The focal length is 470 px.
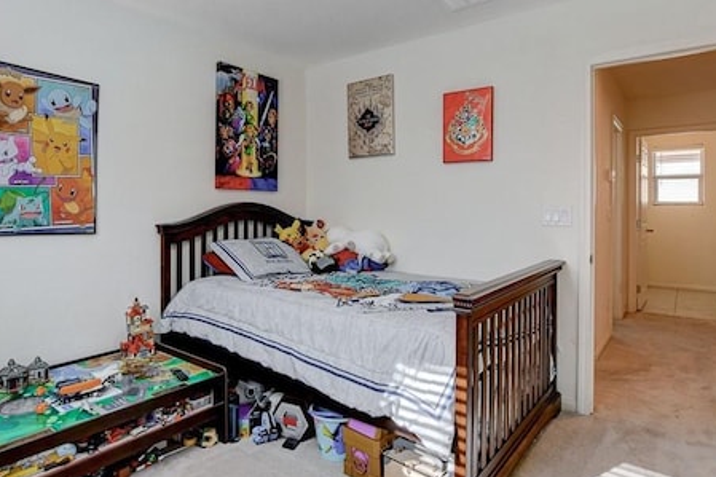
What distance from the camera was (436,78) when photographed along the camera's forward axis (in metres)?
3.36

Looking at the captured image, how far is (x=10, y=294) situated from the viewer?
86.0 inches

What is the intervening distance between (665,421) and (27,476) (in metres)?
3.15

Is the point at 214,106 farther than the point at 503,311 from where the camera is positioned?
Yes

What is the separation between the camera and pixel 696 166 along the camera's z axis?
23.6 ft

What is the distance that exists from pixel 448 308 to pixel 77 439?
1663 mm

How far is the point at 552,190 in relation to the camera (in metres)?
2.97

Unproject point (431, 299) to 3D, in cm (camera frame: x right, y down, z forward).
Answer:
(35, 29, 240)

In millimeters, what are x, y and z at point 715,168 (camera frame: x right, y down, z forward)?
(4852, -993, 7019)

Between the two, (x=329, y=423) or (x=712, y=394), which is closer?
(x=329, y=423)

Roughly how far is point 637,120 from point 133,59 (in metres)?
5.35

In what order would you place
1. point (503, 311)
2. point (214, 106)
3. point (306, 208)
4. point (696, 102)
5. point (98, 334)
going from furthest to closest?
point (696, 102)
point (306, 208)
point (214, 106)
point (98, 334)
point (503, 311)

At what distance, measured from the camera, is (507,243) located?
10.3ft

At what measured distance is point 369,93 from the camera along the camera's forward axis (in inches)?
144

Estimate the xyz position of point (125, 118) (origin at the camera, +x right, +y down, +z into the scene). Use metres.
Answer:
(-1.41, -0.72, 2.65)

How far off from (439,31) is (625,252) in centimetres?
366

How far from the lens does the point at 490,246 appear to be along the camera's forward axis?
10.5 feet

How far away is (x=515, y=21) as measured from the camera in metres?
3.02

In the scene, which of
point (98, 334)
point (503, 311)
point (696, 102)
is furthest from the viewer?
point (696, 102)

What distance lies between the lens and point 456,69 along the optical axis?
3.26m

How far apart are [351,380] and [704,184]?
7090 mm

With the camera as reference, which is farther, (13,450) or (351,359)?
(351,359)

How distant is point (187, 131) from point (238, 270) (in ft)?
3.32
